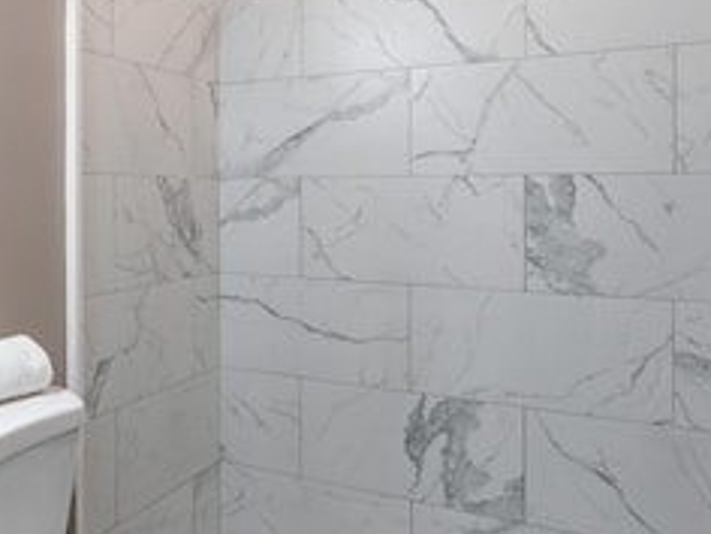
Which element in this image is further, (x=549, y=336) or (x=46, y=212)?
(x=549, y=336)

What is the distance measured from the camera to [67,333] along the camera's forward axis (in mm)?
1849

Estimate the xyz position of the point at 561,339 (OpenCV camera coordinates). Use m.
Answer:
(0.47, 0.17, 2.30)

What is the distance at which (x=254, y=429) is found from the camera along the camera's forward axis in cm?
256

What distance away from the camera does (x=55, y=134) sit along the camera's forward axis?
1.79 meters

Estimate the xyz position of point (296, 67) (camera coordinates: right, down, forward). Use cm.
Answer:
(-19, -59, 244)

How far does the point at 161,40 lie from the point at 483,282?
1078 millimetres

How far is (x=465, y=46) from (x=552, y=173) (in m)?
0.40

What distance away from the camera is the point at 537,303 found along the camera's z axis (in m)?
2.31

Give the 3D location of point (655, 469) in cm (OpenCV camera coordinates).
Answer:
(66, 47, 227)

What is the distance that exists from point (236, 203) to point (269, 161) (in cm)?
17

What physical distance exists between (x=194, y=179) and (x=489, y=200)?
80 centimetres

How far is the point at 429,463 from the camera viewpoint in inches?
95.1

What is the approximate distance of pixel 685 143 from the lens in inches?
86.6

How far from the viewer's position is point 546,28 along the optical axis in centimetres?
225

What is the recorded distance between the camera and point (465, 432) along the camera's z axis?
2385 millimetres

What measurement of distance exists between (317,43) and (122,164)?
0.73 metres

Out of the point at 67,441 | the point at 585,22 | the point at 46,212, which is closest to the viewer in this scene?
the point at 67,441

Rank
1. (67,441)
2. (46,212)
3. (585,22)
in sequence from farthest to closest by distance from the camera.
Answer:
(585,22) → (46,212) → (67,441)

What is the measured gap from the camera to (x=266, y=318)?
2529 mm

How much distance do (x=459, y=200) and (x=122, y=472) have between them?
1.14m

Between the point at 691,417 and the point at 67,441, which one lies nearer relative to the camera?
the point at 67,441

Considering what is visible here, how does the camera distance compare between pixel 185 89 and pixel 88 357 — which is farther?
pixel 185 89
